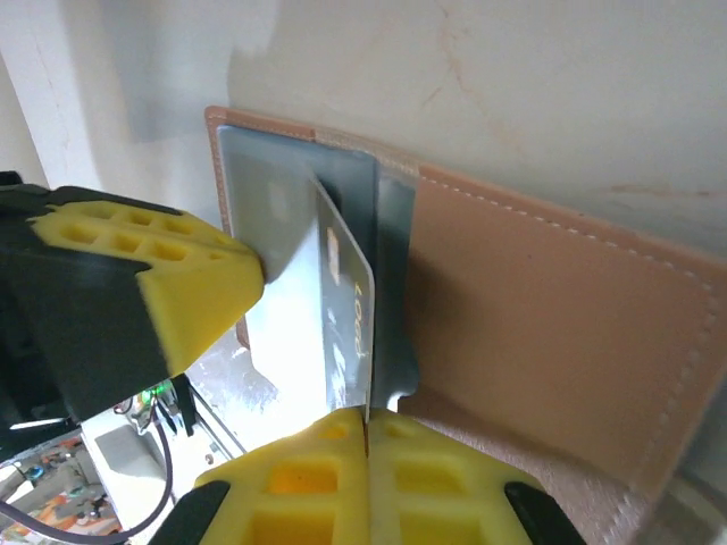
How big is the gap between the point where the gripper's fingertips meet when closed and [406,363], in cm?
2.8

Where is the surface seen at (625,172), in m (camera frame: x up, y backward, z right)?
(0.016, -0.070, 0.042)

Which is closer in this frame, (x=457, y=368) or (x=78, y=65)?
(x=457, y=368)

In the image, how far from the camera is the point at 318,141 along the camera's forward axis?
0.124 meters

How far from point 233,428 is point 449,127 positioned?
0.862ft

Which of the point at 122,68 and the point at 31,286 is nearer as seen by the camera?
the point at 31,286

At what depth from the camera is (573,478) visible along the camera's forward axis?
97 millimetres

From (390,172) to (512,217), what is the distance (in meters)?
0.034

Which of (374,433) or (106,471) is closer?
(374,433)

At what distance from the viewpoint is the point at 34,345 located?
0.127 metres

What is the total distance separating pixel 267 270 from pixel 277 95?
5.6 cm

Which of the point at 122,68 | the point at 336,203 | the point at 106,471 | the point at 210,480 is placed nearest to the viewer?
the point at 210,480

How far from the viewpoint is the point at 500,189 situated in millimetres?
87

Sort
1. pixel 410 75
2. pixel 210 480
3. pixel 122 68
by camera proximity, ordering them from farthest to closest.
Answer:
pixel 122 68, pixel 410 75, pixel 210 480

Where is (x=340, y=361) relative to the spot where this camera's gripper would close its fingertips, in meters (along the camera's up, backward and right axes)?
(0.009, -0.032, -0.007)

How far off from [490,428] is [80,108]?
0.346 metres

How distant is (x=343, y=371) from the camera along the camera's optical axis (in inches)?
4.91

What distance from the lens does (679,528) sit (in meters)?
0.083

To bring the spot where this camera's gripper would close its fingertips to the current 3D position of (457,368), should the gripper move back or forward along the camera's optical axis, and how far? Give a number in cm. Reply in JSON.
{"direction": "forward", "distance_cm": 1.9}

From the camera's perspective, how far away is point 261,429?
249mm

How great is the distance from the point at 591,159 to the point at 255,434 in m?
0.245

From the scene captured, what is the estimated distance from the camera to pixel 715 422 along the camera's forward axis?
0.072 meters

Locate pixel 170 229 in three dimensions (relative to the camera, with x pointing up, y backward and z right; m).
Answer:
(0.015, -0.154, -0.066)

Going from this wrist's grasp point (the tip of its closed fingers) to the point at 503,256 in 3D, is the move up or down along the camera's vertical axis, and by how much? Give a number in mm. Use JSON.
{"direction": "up", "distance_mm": 37}

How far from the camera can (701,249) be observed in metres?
0.066

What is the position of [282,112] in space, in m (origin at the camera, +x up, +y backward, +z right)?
(0.048, -0.134, -0.024)
